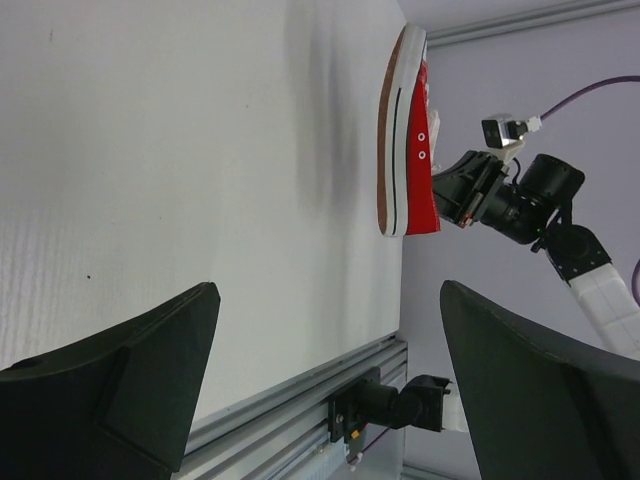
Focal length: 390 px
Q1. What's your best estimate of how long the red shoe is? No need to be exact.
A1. It's 22 centimeters long.

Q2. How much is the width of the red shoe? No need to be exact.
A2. My estimate is 6 centimeters.

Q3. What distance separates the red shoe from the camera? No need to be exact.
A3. 47 centimeters from the camera.

